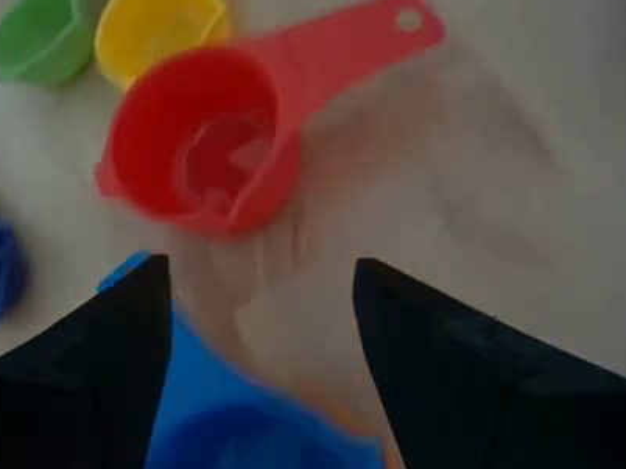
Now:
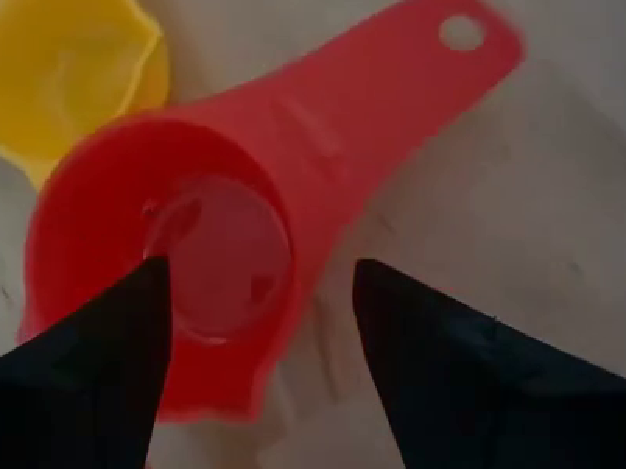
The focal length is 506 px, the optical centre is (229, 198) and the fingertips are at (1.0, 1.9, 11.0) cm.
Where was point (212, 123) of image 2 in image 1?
[244, 51]
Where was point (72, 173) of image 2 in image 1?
[149, 84]
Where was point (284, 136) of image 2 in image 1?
[282, 66]
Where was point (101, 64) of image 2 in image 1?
[185, 36]
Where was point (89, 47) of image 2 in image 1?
[180, 23]
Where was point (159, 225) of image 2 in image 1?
[199, 135]
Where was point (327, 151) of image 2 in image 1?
[309, 75]
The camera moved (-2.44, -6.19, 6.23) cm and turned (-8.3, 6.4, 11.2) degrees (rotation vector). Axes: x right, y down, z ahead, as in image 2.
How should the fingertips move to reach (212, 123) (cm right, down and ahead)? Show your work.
Match in image 1: (244, 51)
Lens distortion: small
With the camera's turn undone = (244, 51) rotated by (8.3, -6.4, -11.2) degrees = (149, -28)
Shift in y = -28 − 123 = -151 px
Pixels from centre = -28 − 198 = -226 px
Depth = (focal length × move down − pixels from centre × move ahead) / shift = (506 × (-6.19) − (-226) × 6.23) / (-151) = (-3132.14 − (-1407.98)) / (-151) = -1724.16 / (-151) = 11.4 cm
Right of the camera = (x − centre x) × depth / focal length = (212 − 229) × 11.4 / 506 = -0.4 cm
Down from the camera = (y − centre y) × depth / focal length = (123 − 198) × 11.4 / 506 = -1.7 cm
Offset = (right, down, depth) − fingertips = (-0.4, -1.7, 11.4) − (1.0, 1.9, 11.0) = (-1.4, -3.6, 0.4) cm
Between the fingers? no
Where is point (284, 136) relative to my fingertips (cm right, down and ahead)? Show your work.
Match in image 1: (282, 66)
Lens distortion: small
With the camera's turn undone = (282, 66) rotated by (8.3, -6.4, -11.2) degrees = (192, -18)
Shift in y = -18 − 136 = -154 px
Pixels from centre = -18 − 198 = -216 px
Depth = (focal length × move down − pixels from centre × move ahead) / shift = (506 × (-6.19) − (-216) × 6.23) / (-154) = (-3132.14 − (-1345.68)) / (-154) = -1786.46 / (-154) = 11.6 cm
Right of the camera = (x − centre x) × depth / focal length = (284 − 229) × 11.6 / 506 = 1.3 cm
Down from the camera = (y − centre y) × depth / focal length = (136 − 198) × 11.6 / 506 = -1.4 cm
Offset = (right, down, depth) − fingertips = (1.3, -1.4, 11.6) − (1.0, 1.9, 11.0) = (0.3, -3.3, 0.6) cm
Between the fingers? no
